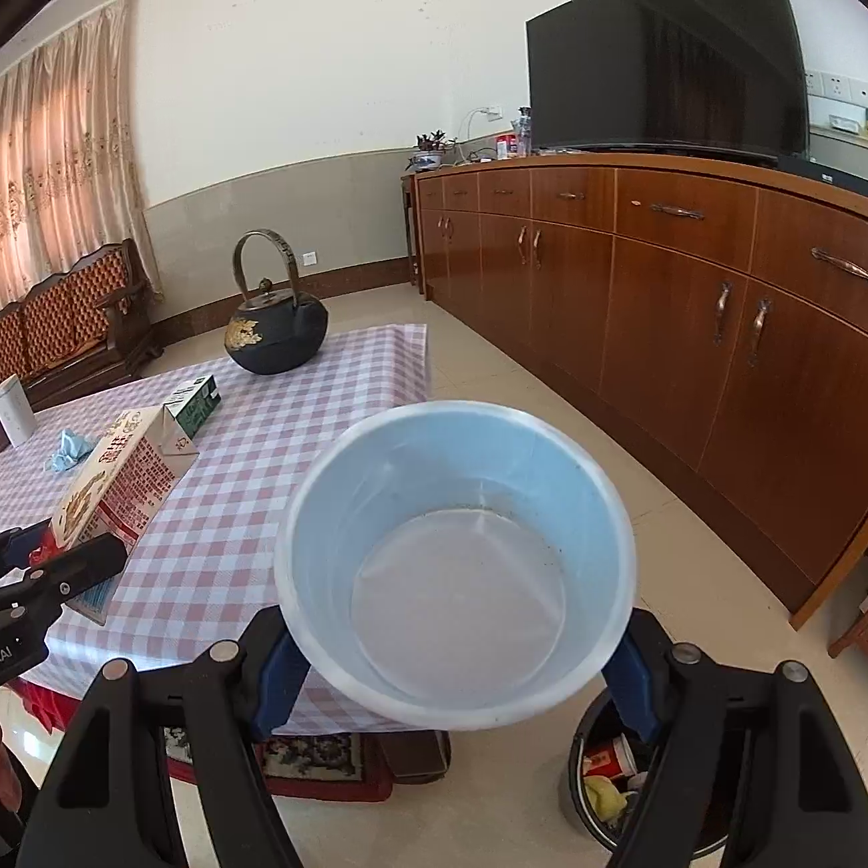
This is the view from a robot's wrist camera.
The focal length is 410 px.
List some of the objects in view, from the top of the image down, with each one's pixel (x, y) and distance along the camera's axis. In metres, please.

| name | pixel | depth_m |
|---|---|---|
| brown wooden cabinet | [571, 266] | 1.003 |
| brown wooden cabinet | [434, 270] | 2.021 |
| brown wooden cabinet | [674, 317] | 0.741 |
| brown wooden cabinet | [505, 318] | 1.472 |
| black teapot | [272, 332] | 0.446 |
| green white box | [192, 401] | 0.393 |

